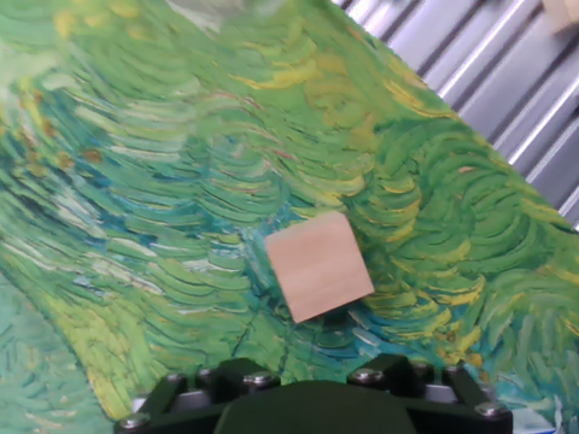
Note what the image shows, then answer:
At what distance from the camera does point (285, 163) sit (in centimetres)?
43.0

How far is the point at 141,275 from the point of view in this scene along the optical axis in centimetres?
42.8

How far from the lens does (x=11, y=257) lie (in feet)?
1.389

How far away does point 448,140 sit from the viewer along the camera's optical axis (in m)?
0.434

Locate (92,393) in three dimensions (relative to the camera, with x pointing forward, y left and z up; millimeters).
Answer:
(430, 150, -135)

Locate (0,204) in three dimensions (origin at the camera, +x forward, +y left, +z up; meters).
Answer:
(0.422, 0.214, 0.010)

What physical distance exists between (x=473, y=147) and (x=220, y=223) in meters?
0.213

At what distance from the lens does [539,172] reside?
44.1 centimetres

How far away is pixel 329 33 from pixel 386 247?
175 mm

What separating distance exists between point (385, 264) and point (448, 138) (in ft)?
0.376

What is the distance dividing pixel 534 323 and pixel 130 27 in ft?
1.306

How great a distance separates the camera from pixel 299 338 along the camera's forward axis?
436 millimetres

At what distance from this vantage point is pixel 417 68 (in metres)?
0.432

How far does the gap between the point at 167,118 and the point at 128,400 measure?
0.719ft

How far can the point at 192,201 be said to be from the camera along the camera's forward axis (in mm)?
428

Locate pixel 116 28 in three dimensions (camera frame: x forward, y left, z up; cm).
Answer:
(41.8, 12.9, 14.2)

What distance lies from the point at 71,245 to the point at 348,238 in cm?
21.0

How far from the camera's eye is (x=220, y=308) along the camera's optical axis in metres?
0.433

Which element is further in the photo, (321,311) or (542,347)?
(542,347)

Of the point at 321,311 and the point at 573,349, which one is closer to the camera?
the point at 321,311
